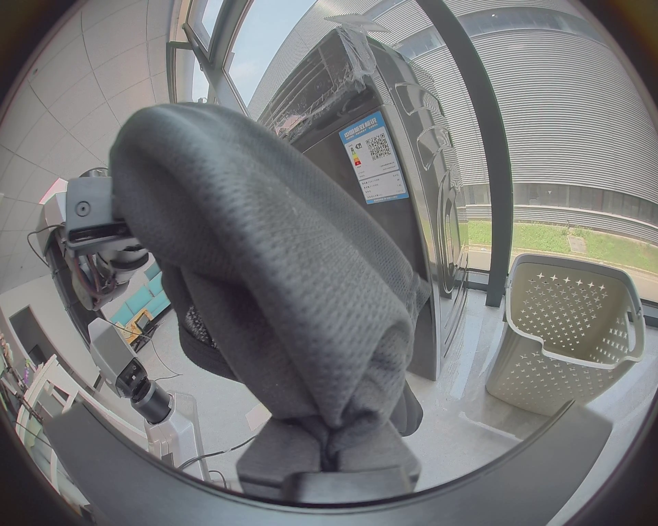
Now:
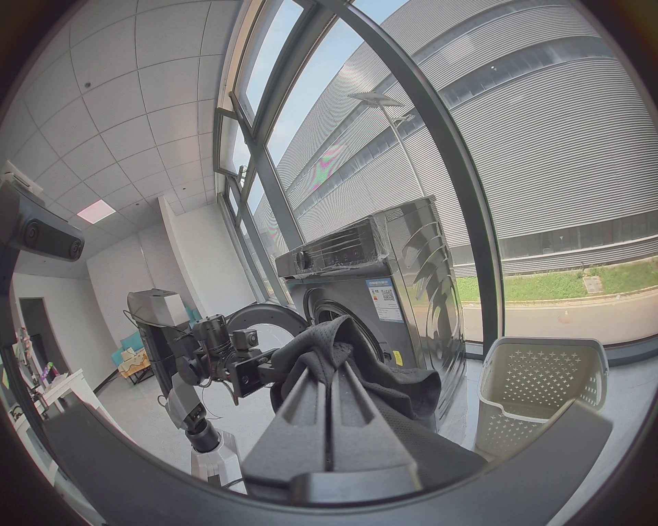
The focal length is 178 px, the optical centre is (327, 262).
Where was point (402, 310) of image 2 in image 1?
[404, 171]
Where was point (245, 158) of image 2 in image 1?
[204, 90]
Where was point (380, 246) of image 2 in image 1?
[357, 58]
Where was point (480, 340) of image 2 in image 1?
[486, 268]
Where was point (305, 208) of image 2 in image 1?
hidden
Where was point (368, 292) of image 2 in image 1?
[345, 154]
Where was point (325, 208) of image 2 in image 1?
hidden
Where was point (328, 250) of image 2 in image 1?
[281, 108]
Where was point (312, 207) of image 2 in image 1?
hidden
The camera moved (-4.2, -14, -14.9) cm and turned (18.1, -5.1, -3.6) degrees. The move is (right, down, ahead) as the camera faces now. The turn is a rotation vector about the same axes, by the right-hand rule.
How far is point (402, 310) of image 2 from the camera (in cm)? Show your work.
Same point in image 1: (404, 171)
Lens distortion: too large to triangulate
Depth by eye ≈ 35.0 cm
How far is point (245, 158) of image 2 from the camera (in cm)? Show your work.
Same point in image 1: (204, 90)
Lens distortion: too large to triangulate
Depth by eye ≈ 216.6 cm
